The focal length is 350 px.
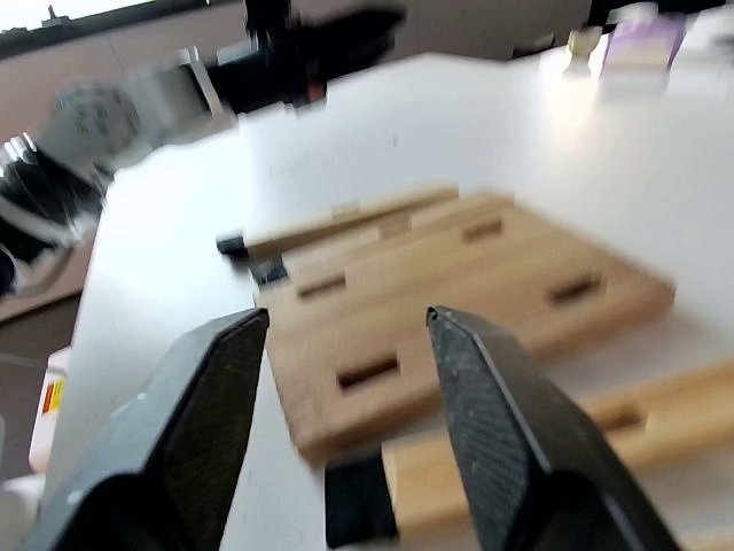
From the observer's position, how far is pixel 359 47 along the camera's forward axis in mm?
249

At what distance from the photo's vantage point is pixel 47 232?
260mm

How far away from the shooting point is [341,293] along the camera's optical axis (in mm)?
244

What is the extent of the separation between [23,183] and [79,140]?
49 mm

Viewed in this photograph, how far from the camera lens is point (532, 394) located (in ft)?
0.193

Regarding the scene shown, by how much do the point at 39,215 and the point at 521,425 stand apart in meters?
0.335

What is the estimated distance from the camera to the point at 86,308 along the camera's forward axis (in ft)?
1.082

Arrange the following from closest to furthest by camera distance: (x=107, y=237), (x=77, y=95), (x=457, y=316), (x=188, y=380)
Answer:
(x=188, y=380), (x=457, y=316), (x=77, y=95), (x=107, y=237)

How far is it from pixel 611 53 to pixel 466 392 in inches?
29.46

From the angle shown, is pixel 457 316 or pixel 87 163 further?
pixel 87 163

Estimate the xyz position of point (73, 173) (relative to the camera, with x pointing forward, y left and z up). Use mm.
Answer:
(257, 210, 90)

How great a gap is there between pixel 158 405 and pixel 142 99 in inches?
11.07

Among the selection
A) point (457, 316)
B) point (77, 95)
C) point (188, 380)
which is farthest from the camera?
point (77, 95)

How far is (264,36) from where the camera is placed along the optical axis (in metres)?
0.252

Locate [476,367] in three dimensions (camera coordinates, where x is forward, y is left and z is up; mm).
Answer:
(68, -24, -14)

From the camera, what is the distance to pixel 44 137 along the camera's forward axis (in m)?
0.246

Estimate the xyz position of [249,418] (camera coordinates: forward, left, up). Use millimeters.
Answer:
(86, 27, -30)

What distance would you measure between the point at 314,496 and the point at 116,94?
296mm

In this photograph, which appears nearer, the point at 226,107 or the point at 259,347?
the point at 259,347

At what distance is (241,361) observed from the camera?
82mm

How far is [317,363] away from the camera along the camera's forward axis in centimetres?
20.1

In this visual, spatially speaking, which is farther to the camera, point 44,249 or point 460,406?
point 44,249

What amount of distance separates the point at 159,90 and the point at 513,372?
303 millimetres
